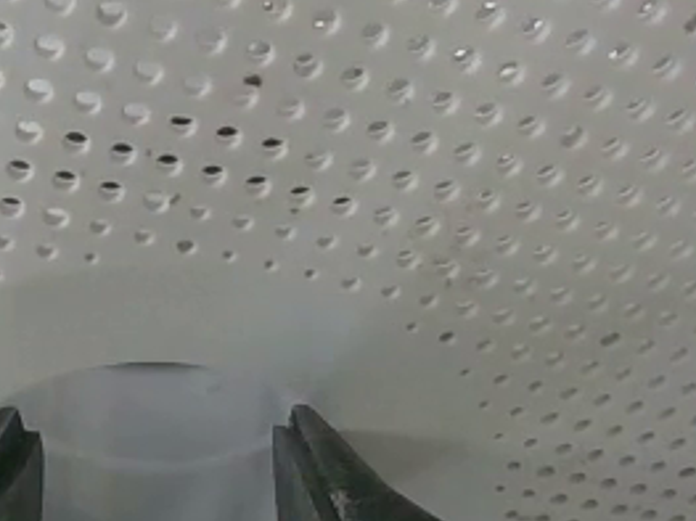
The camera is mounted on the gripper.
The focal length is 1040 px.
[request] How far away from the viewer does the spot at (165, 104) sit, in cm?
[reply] The depth is 10.1 cm.
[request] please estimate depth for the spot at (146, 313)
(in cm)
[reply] About 11.8 cm from the camera.
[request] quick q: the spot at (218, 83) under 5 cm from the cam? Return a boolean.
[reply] false
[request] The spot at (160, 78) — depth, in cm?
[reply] About 10.0 cm.
